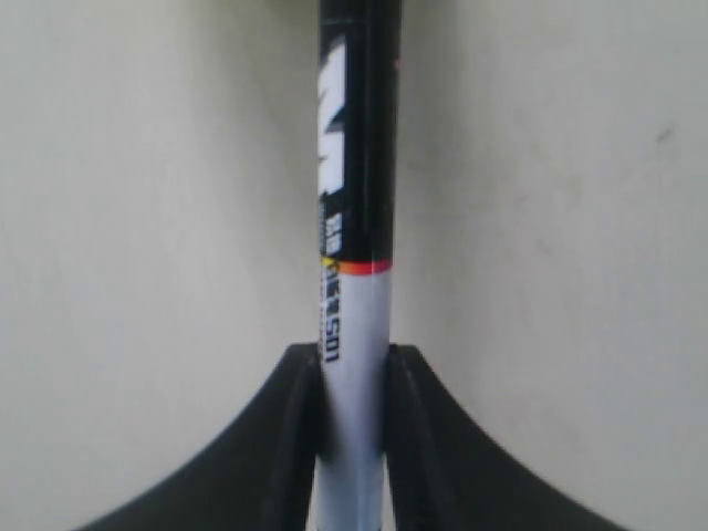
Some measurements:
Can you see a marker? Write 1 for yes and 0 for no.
1
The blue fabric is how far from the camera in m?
This photo doesn't show any blue fabric.
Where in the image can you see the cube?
I'd need a view that shows the cube, and this one doesn't.
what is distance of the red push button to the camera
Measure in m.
I can't see the red push button here.
